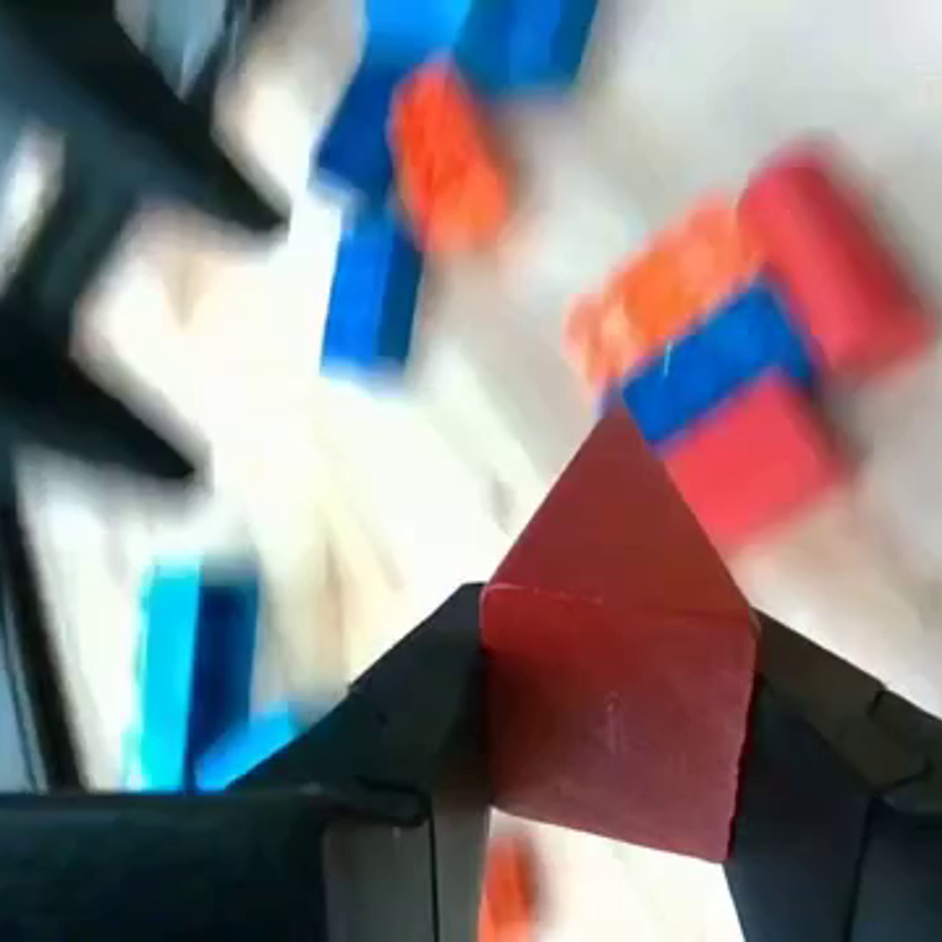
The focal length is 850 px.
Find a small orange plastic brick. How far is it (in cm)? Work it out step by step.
Position in the image: (453, 179)
Edge pixels: (408, 80), (479, 246)
Size in the image = sqrt((479 - 408)**2 + (246 - 80)**2) = 181 px
True size ~ 7.4 cm
Distance from the camera = focal length * true size / size in the image = 850 * 7.4 / 181 = 34.8 cm
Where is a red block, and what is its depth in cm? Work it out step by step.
Position in the image: (616, 618)
Edge pixels: (483, 610), (755, 648)
Size in the image = sqrt((755 - 483)**2 + (648 - 610)**2) = 275 px
True size ~ 2.6 cm
Distance from the camera = focal length * true size / size in the image = 850 * 2.6 / 275 = 8.0 cm
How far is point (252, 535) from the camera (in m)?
0.397
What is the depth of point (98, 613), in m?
0.467
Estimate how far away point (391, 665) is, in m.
0.081
